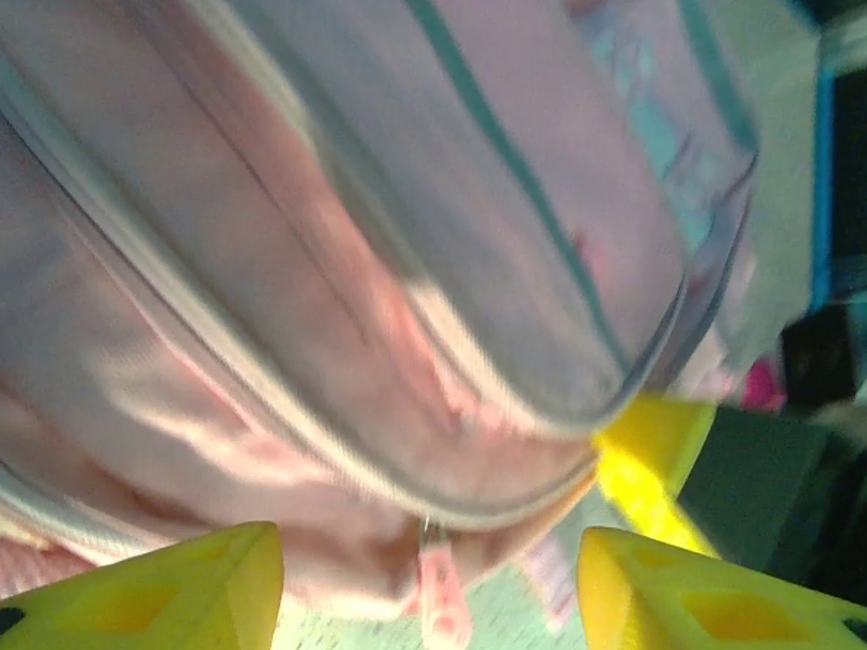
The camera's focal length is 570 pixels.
Straight-line range from the fingertips to the bag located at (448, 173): 9 cm.
For the tool tip to get to the metal zip slider located at (445, 612), move it 0 cm right, 7 cm down and 4 cm forward.
